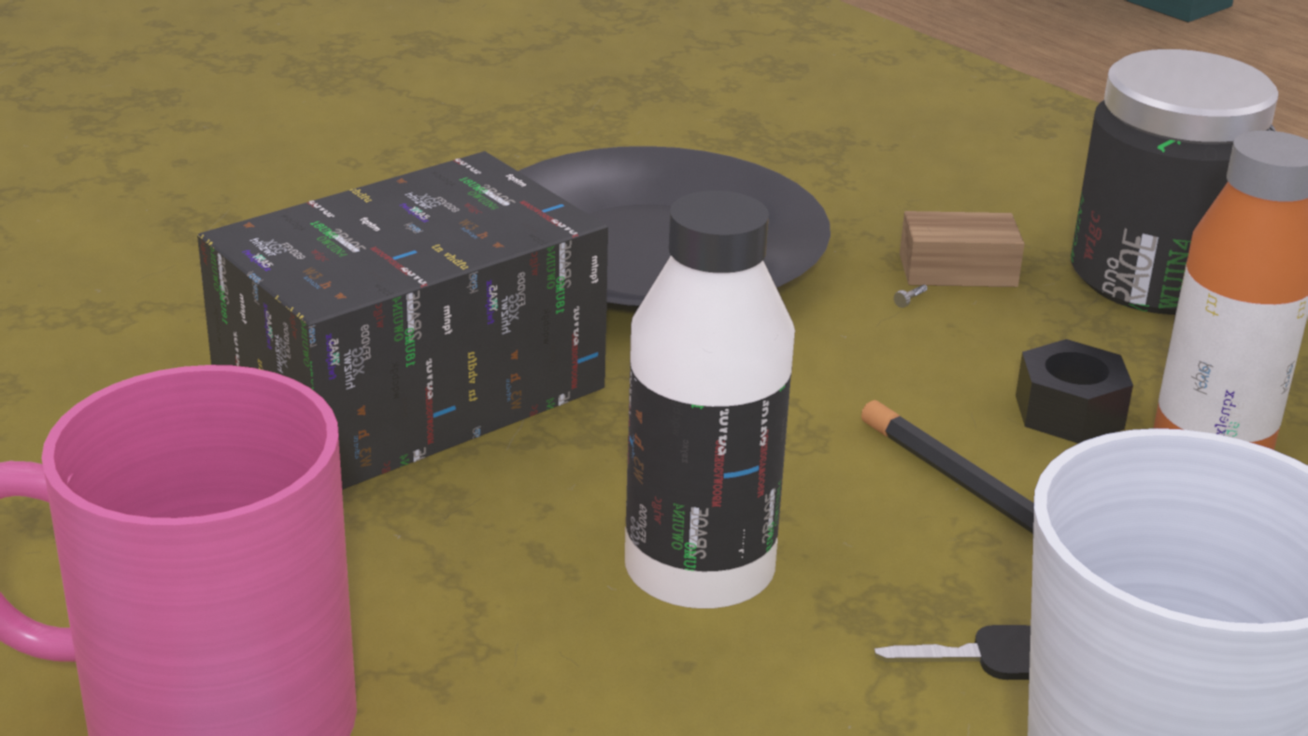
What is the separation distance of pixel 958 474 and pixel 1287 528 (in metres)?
0.187

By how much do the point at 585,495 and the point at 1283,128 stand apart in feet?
8.987

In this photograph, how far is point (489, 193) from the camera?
70.6cm

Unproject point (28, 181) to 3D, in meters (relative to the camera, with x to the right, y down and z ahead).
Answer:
(-0.291, -0.087, 0.864)

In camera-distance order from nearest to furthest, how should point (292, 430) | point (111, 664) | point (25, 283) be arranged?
point (111, 664) → point (292, 430) → point (25, 283)

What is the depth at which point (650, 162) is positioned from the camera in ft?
2.852

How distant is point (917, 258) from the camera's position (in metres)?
0.798

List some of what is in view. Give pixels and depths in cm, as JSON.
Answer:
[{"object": "nut", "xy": [1073, 390], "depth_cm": 69.5}, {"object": "bolt", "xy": [905, 296], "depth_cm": 78.3}]

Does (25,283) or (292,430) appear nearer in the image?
(292,430)

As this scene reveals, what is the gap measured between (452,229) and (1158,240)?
295mm

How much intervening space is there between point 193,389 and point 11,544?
132 mm

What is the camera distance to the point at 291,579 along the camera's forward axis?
1.638 feet

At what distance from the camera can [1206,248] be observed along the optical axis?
2.144ft

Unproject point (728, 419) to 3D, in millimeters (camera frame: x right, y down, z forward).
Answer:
(23, 16, 572)

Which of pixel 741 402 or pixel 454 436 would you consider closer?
pixel 741 402

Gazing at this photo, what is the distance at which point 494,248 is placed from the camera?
26.30 inches

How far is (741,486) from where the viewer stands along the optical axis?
58.8 cm

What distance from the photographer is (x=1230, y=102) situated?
29.41 inches
